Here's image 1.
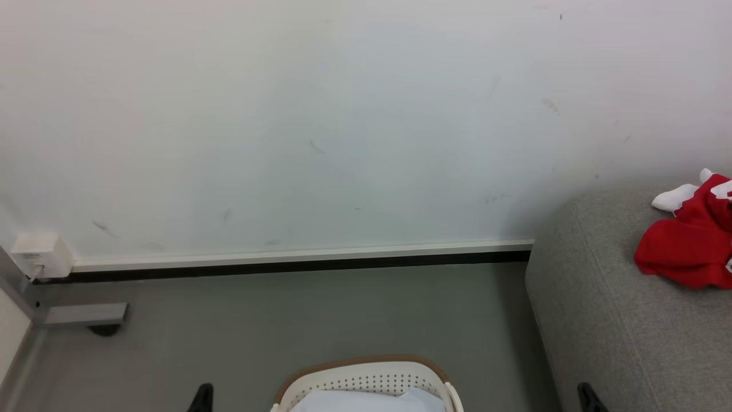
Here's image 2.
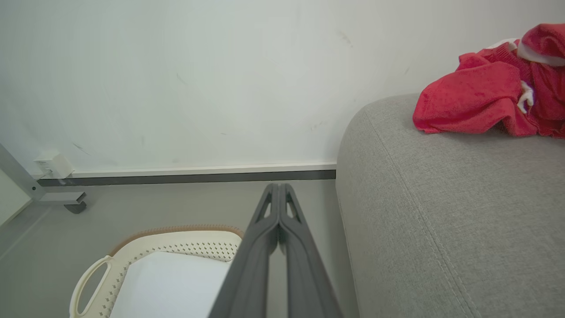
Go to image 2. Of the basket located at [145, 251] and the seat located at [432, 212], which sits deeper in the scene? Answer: The basket
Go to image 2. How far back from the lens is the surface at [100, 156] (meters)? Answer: 0.768 meters
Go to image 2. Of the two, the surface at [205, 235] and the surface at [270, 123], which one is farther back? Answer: The surface at [270, 123]
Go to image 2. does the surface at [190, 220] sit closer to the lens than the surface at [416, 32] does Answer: No
